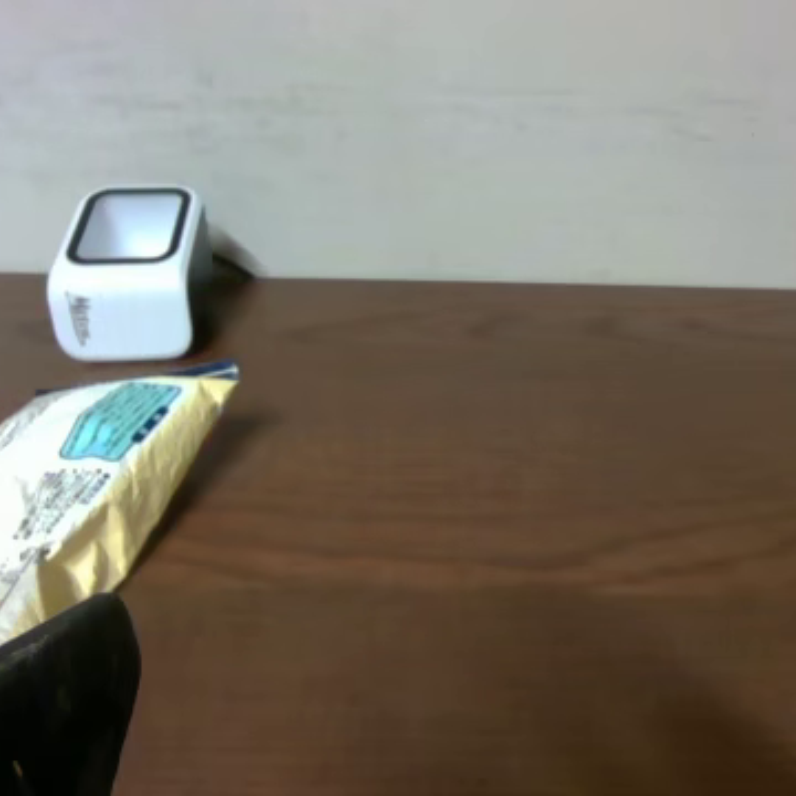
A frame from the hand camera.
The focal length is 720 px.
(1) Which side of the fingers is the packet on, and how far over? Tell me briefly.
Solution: About 19.3 centimetres to the left.
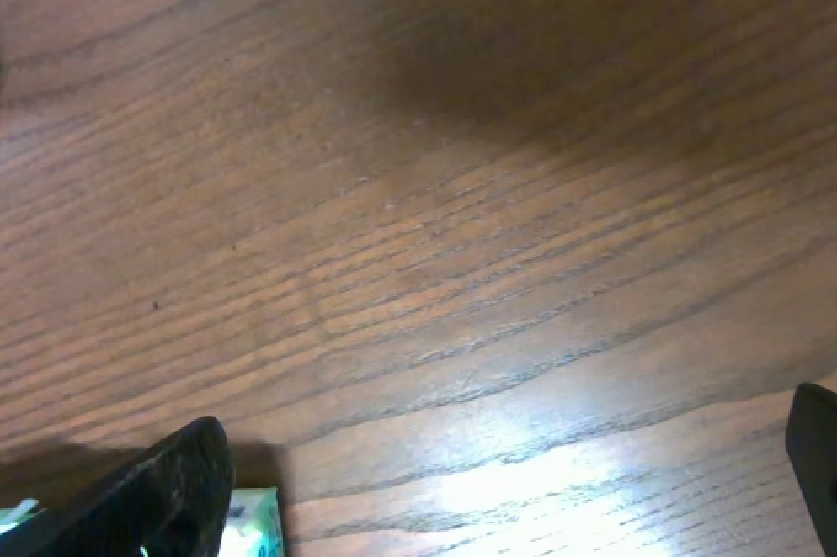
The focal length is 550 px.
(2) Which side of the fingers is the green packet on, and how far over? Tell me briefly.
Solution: About 7.9 centimetres to the left.
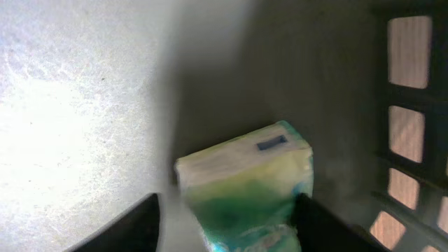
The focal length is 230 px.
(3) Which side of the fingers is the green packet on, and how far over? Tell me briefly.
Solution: About 0.8 centimetres to the right.
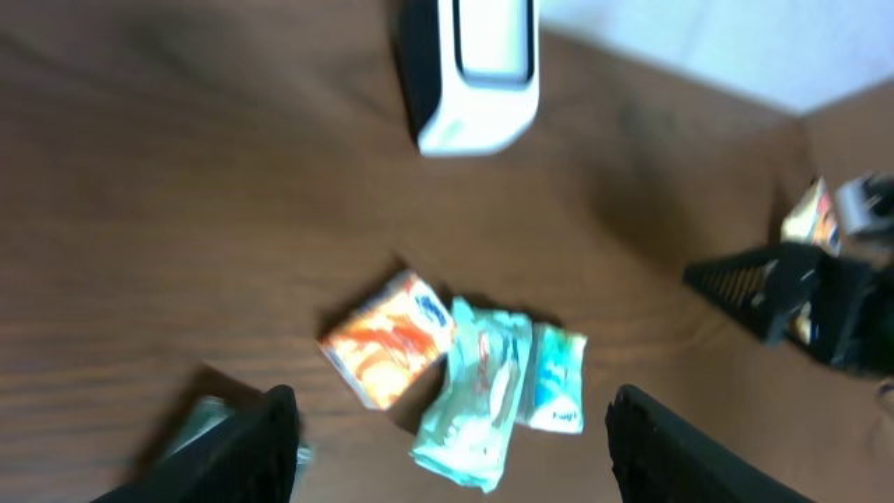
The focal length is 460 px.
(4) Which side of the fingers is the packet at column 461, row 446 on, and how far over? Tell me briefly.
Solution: About 0.8 centimetres to the right.
